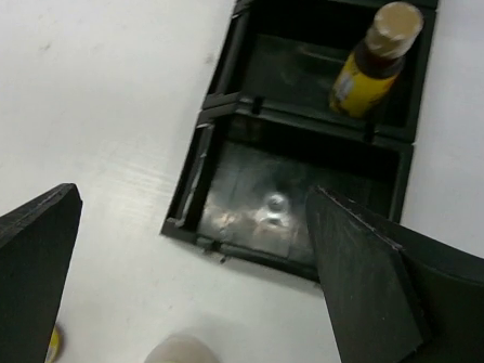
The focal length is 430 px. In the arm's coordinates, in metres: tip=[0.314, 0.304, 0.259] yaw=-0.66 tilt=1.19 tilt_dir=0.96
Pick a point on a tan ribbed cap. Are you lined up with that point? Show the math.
Tan ribbed cap: pixel (396, 26)
Spot straight below the gripper: (228, 241)
Offset right in the image ≈ 0.118 m
Offset up in the image ≈ 0.124 m
Image right, in the arm's axes = (cos(yaw), sin(yaw)) = (cos(-0.66), sin(-0.66)) = (0.790, -0.613)
Image up, in the arm's axes = (-sin(yaw), cos(yaw)) = (0.613, 0.790)
Move = offset right × image right + offset up × image up = 0.118 × (0.790, -0.613) + 0.124 × (0.613, 0.790) = (0.169, 0.026) m
New position = tip + move = (0.314, 0.304) + (0.169, 0.026) = (0.483, 0.330) m
Length of the move = √(0.169² + 0.026²) = 0.171 m
Lined up (within 0.02 m)? 0.171 ≥ 0.02, so no
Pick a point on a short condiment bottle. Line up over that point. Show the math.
Short condiment bottle: pixel (375, 62)
Spot straight below the gripper: (228, 241)
Offset right in the image ≈ 0.111 m
Offset up in the image ≈ 0.116 m
Image right, in the arm's axes = (cos(yaw), sin(yaw)) = (cos(-0.66), sin(-0.66)) = (0.790, -0.613)
Image up, in the arm's axes = (-sin(yaw), cos(yaw)) = (0.613, 0.790)
Move = offset right × image right + offset up × image up = 0.111 × (0.790, -0.613) + 0.116 × (0.613, 0.790) = (0.159, 0.024) m
New position = tip + move = (0.314, 0.304) + (0.159, 0.024) = (0.473, 0.328) m
Length of the move = √(0.159² + 0.024²) = 0.161 m
Lined up before the move (within 0.02 m)? 0.161 ≥ 0.02, so no
